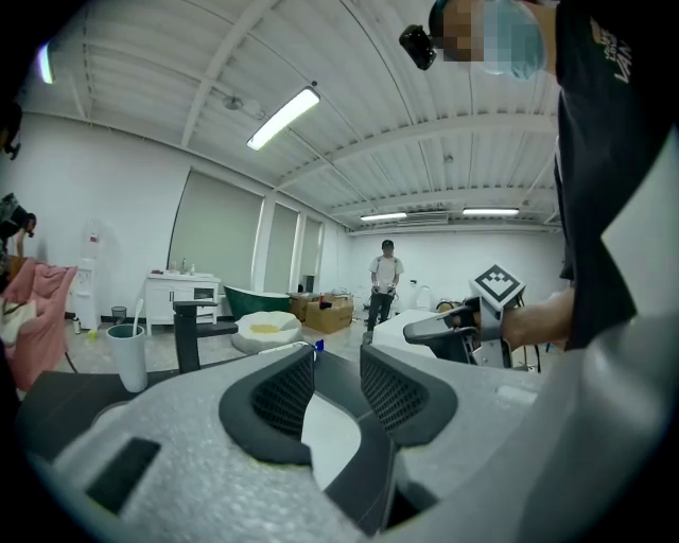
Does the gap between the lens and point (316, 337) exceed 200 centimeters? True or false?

true

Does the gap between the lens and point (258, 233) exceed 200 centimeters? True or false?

true

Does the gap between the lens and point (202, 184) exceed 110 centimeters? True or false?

true

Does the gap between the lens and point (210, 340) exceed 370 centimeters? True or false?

false

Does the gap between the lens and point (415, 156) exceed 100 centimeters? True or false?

true

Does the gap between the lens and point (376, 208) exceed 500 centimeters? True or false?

false

